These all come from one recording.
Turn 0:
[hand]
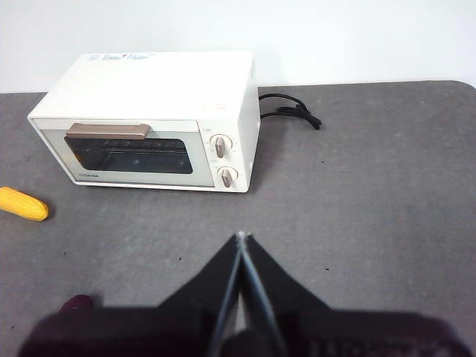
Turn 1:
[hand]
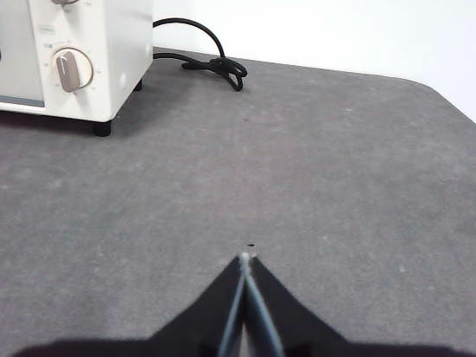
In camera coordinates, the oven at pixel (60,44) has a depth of 355 mm.
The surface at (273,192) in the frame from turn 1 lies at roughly 380 mm from the camera.
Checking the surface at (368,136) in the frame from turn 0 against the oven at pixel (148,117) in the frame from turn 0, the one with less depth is the oven at pixel (148,117) in the frame from turn 0.
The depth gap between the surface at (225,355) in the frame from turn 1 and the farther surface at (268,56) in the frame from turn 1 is 675 mm.
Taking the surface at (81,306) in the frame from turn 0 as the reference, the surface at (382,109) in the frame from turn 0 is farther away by 286 mm.
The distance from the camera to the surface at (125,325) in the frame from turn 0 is 55 mm.
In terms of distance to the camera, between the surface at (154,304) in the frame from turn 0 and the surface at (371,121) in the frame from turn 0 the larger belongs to the surface at (371,121) in the frame from turn 0.
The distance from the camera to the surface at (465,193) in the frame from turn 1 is 427 mm.
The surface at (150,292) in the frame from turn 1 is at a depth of 261 mm.
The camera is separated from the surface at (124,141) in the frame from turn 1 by 425 mm.
